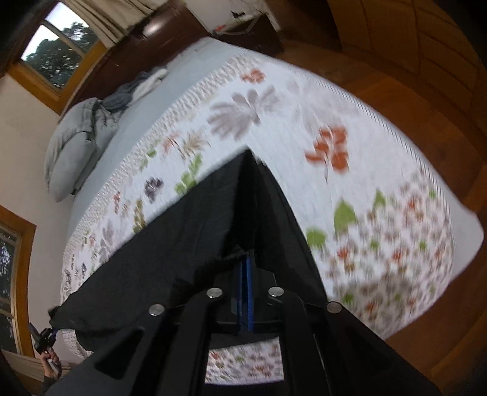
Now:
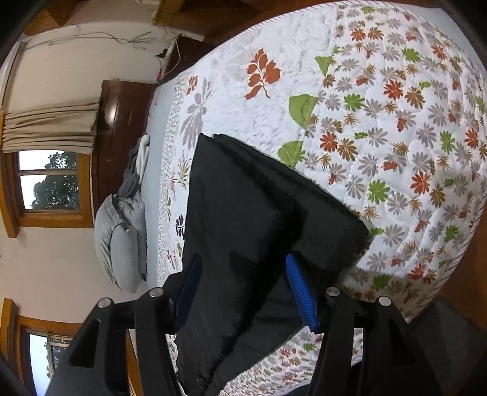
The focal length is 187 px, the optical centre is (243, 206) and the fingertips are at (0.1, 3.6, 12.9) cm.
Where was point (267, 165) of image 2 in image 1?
[294, 231]
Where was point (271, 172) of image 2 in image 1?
[296, 241]
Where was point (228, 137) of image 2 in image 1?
[273, 178]
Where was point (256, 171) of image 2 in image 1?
[283, 229]
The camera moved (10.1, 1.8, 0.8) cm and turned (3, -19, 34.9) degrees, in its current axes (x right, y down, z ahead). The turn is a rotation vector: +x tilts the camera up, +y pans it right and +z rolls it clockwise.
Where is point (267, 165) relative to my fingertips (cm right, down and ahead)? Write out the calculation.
Match in image 1: (294, 231)
Lens distortion: small
Without the rotation = (294, 231) rotated by (-3, 19, -34.9) degrees = (376, 185)
Disparity in x = 376 − 267 = 109 px
Pixels from centre = 376 − 243 = 133 px
Depth = (focal length × move right − pixels from centre × move ahead) / disparity = (187 × 10.1 − 133 × 0.8) / 109 = (1888.7 − 106.4) / 109 = 1782.3 / 109 = 16.4 cm
Right of the camera = (x − centre x) × depth / focal length = (267 − 243) × 16.4 / 187 = 2.1 cm
Down from the camera = (y − centre y) × depth / focal length = (165 − 206) × 16.4 / 187 = -3.6 cm
Offset = (right, down, depth) − fingertips = (2.1, -3.6, 16.4) − (0.1, 3.6, 12.9) = (2.0, -7.2, 3.5) cm
Between the fingers? no
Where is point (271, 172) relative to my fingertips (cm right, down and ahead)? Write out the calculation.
Match in image 1: (296, 241)
Lens distortion: small
Without the rotation = (296, 241) rotated by (-3, 19, -34.9) degrees = (387, 193)
Disparity in x = 387 − 271 = 116 px
Pixels from centre = 387 − 243 = 144 px
Depth = (focal length × move right − pixels from centre × move ahead) / disparity = (187 × 10.1 − 144 × 0.8) / 116 = (1888.7 − 115.2) / 116 = 1773.5 / 116 = 15.3 cm
Right of the camera = (x − centre x) × depth / focal length = (271 − 243) × 15.3 / 187 = 2.3 cm
Down from the camera = (y − centre y) × depth / focal length = (172 − 206) × 15.3 / 187 = -2.8 cm
Offset = (right, down, depth) − fingertips = (2.3, -2.8, 15.3) − (0.1, 3.6, 12.9) = (2.2, -6.4, 2.4) cm
Between the fingers? no
